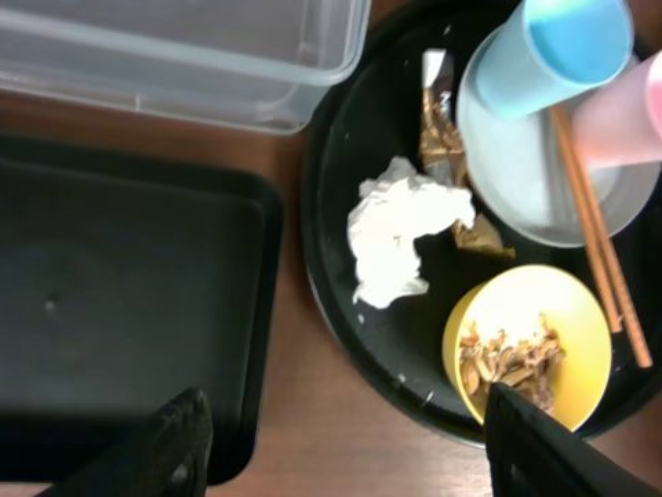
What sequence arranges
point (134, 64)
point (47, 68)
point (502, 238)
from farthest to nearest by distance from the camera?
1. point (502, 238)
2. point (47, 68)
3. point (134, 64)

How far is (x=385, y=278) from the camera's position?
30.3cm

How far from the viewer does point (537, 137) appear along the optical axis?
1.170 ft

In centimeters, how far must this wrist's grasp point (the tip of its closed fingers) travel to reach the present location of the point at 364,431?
24.5

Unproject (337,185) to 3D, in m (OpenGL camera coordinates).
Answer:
(0.005, 0.045, -0.324)

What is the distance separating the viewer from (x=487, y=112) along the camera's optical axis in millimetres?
349

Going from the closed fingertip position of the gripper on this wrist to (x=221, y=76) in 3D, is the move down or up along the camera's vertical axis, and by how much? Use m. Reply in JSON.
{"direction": "up", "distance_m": 0.128}

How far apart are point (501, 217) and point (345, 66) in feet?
0.57

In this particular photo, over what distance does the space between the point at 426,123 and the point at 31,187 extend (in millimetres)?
259

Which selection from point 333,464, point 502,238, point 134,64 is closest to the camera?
point 134,64

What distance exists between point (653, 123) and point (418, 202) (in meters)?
0.16

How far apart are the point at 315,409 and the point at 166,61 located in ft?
0.77

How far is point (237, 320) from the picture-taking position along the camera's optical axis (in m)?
0.30

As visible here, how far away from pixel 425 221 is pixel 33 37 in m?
0.24

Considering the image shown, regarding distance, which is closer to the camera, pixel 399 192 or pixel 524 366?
pixel 399 192

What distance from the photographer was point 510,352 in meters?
0.33

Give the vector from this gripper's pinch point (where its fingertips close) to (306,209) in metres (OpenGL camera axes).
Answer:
(-0.019, 0.061, -0.210)

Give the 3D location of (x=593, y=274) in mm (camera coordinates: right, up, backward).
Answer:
(219, -21, -361)

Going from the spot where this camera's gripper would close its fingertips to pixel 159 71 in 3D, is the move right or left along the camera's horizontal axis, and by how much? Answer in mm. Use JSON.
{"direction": "left", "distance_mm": 98}

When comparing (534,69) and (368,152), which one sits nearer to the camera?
(534,69)

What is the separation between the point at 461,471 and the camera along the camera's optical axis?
13.08 inches

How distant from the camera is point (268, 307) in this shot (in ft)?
0.98

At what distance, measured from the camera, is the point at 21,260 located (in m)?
0.28

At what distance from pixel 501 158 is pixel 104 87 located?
0.29m

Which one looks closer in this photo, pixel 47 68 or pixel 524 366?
pixel 47 68

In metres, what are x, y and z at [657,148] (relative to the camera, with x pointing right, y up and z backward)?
(0.219, 0.067, -0.288)

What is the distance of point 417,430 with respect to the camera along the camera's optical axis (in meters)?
0.33
